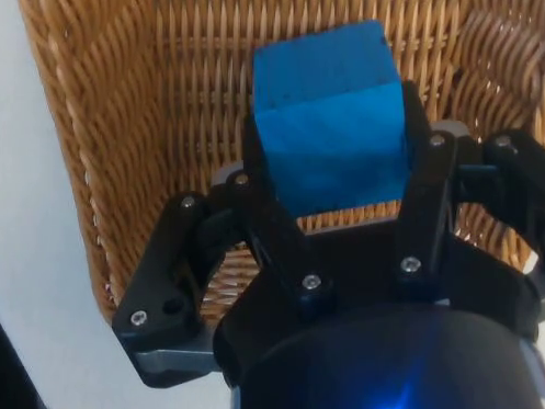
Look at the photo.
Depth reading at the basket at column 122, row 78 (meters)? around 0.266 m
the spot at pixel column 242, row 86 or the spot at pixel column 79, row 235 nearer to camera the spot at pixel column 242, row 86
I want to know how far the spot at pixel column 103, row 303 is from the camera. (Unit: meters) around 0.310 m
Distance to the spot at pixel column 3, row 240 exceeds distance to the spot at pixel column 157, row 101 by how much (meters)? around 0.089 m
